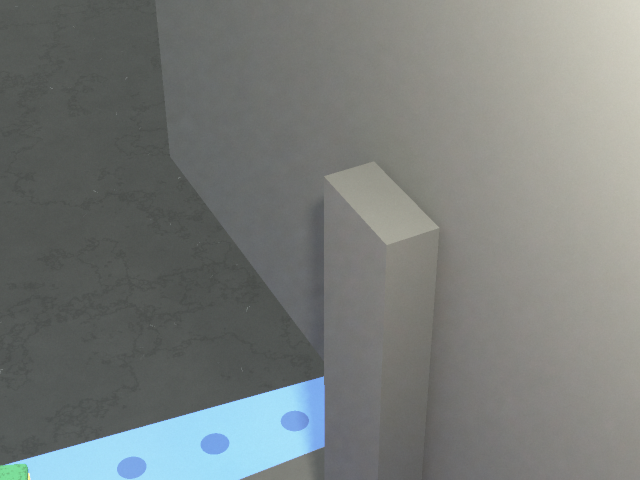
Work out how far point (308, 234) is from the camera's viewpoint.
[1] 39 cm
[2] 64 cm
2
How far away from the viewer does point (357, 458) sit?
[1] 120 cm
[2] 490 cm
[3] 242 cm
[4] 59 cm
4
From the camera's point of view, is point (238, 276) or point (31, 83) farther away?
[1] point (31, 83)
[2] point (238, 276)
1
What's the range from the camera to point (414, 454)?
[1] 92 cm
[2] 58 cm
2
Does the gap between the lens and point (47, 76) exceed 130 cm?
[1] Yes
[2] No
1
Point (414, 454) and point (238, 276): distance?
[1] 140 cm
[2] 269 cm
1
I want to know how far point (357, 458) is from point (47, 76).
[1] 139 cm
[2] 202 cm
2
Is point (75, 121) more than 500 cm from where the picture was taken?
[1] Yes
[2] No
2
